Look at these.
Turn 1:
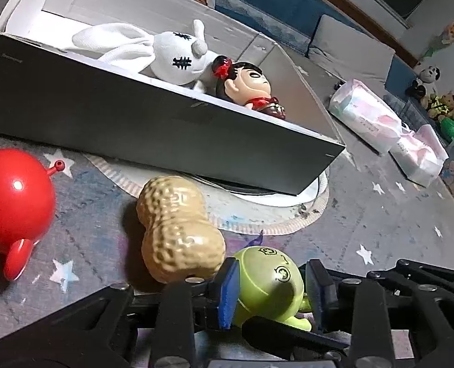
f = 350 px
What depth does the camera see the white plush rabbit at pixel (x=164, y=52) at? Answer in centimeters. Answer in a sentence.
The depth of the white plush rabbit at pixel (x=164, y=52) is 29.0 centimeters.

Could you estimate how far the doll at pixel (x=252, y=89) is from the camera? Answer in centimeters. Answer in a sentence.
The z-distance from the camera to the doll at pixel (x=252, y=89) is 31.5 centimeters.

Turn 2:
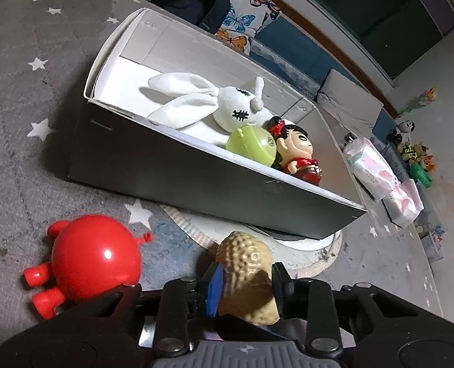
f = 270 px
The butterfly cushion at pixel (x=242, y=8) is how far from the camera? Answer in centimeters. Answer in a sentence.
The estimated depth of the butterfly cushion at pixel (x=242, y=8) from the camera is 132.4 centimeters.

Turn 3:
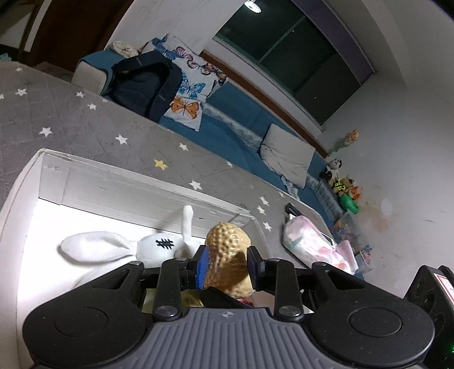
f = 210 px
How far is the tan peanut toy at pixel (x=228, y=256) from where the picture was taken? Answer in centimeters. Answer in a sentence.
The tan peanut toy at pixel (x=228, y=256) lies at roughly 15.3 centimeters from the camera.

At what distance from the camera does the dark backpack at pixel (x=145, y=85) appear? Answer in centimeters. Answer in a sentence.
From the viewpoint of this photo, the dark backpack at pixel (x=145, y=85) is 94.0 centimeters away.

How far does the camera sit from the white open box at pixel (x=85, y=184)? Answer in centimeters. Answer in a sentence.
Measured from the camera, the white open box at pixel (x=85, y=184) is 17.1 centimeters away.

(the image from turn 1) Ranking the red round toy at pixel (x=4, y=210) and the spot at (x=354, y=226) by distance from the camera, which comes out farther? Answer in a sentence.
Between the red round toy at pixel (x=4, y=210) and the spot at (x=354, y=226), the more distant from the lens is the spot at (x=354, y=226).

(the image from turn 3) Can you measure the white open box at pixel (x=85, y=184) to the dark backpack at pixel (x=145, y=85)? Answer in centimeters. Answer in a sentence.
The white open box at pixel (x=85, y=184) and the dark backpack at pixel (x=145, y=85) are 101.9 centimeters apart.

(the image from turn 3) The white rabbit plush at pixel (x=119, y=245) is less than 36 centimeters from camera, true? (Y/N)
Y

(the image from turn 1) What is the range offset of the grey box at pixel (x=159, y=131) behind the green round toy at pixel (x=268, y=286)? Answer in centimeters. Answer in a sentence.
The front-to-back separation from the green round toy at pixel (x=268, y=286) back to the grey box at pixel (x=159, y=131) is 6.0 centimeters.

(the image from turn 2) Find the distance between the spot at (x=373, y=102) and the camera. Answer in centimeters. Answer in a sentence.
Judging by eye, the spot at (x=373, y=102) is 189.6 centimeters from the camera.

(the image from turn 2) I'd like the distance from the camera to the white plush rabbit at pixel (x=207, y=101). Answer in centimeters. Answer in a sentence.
The estimated depth of the white plush rabbit at pixel (x=207, y=101) from the camera is 25.8 centimeters.

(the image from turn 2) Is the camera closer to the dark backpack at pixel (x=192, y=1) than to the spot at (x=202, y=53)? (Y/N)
N

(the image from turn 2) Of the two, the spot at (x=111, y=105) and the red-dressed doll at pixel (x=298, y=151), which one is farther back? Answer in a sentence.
Of the spot at (x=111, y=105) and the red-dressed doll at pixel (x=298, y=151), the camera is farther from the red-dressed doll at pixel (x=298, y=151).

